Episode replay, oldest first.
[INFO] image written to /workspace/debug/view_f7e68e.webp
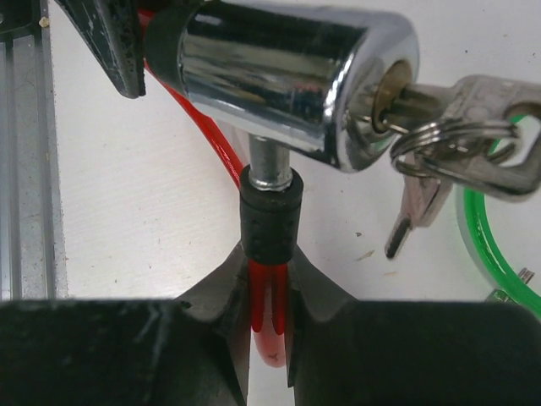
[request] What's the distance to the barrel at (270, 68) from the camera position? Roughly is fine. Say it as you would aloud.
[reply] Six centimetres.
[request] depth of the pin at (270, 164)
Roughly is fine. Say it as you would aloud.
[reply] Eight centimetres.
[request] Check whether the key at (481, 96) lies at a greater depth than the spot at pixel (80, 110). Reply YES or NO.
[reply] NO.
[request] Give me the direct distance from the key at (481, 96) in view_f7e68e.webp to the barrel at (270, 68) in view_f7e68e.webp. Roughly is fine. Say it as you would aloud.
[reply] Four centimetres.
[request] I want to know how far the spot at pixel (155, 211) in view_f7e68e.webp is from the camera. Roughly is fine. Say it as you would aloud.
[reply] Twenty-seven centimetres.
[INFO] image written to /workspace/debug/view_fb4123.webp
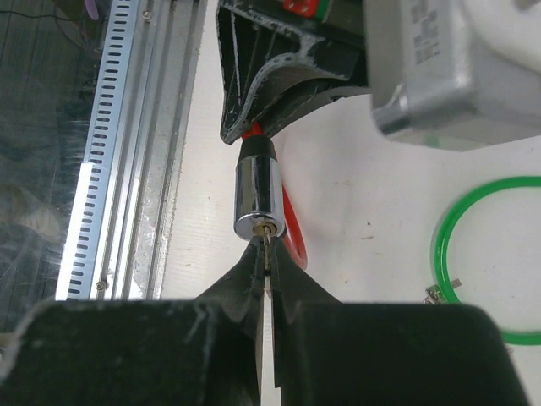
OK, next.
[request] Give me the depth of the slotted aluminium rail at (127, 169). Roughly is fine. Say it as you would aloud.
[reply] Forty-one centimetres.
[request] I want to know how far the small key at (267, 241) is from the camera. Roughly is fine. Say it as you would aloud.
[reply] Fourteen centimetres.
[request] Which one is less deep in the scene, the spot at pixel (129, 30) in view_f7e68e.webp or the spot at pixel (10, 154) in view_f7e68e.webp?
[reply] The spot at pixel (129, 30) in view_f7e68e.webp.
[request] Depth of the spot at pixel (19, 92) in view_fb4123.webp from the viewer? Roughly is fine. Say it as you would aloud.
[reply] Forty-three centimetres.
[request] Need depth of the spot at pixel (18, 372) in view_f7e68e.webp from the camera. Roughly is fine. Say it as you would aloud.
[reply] Three centimetres.
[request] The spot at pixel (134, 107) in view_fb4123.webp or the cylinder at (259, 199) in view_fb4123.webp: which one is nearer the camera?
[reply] The cylinder at (259, 199) in view_fb4123.webp.
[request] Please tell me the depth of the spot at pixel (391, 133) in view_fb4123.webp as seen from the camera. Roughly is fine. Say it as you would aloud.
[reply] Eight centimetres.
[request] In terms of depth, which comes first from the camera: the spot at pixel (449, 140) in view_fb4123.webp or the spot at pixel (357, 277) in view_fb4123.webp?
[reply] The spot at pixel (449, 140) in view_fb4123.webp.
